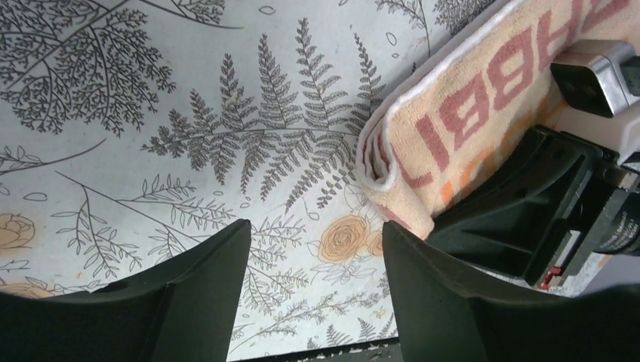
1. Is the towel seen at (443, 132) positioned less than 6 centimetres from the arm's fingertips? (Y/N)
N
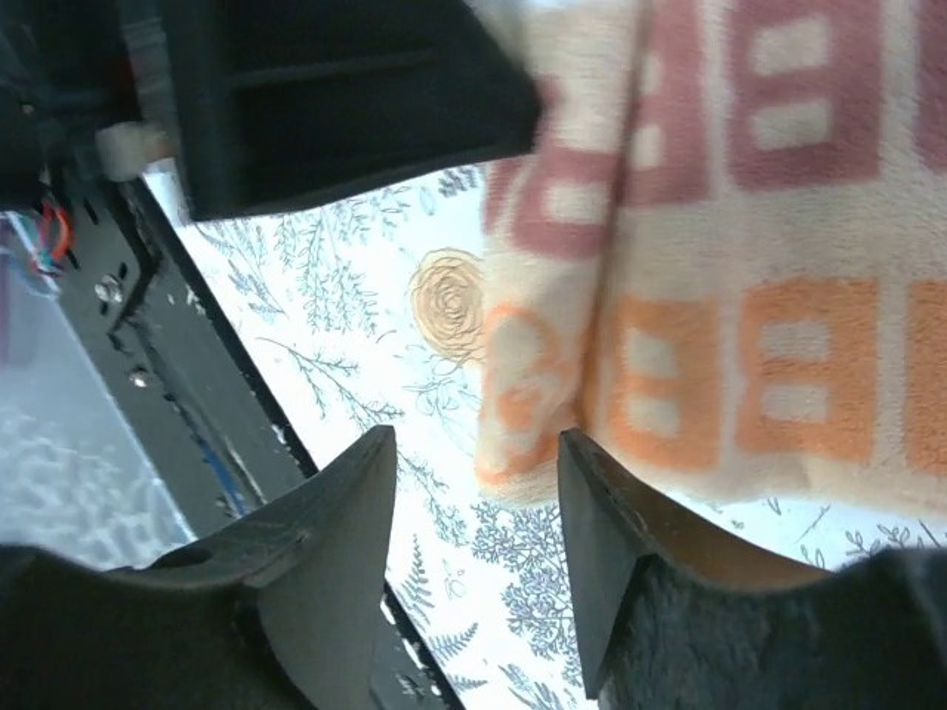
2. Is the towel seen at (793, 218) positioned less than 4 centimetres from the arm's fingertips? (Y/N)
N
